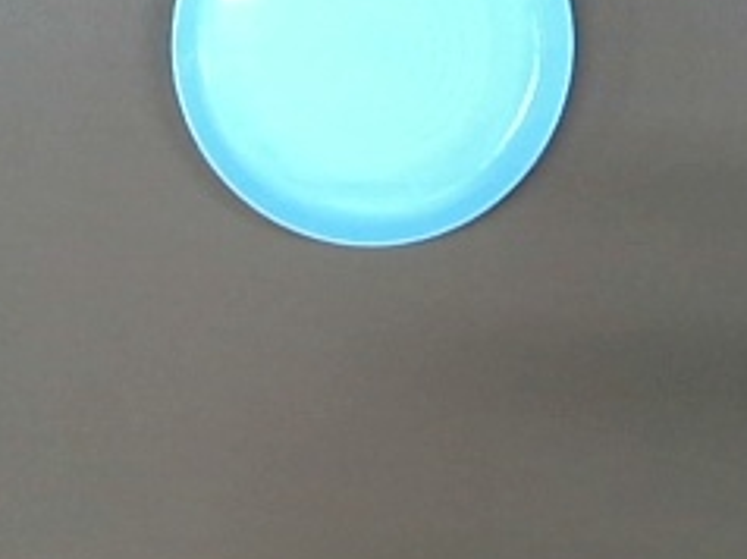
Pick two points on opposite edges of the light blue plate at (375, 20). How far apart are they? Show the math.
Actual size: about 18.5 cm
Edge pixels: (174, 43), (572, 43)
Apparent size = 572 - 174 = 398 px
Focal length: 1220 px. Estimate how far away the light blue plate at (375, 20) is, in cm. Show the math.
Depth = focal length * actual size / apparent size = 1220 * 18.5 / 398 = 56.7 cm
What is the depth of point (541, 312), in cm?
59.8
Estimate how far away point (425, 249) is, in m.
0.595
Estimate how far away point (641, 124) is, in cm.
58.4
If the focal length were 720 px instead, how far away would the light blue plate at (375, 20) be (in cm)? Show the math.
Depth = focal length * actual size / apparent size = 720 * 18.5 / 398 = 33.5 cm
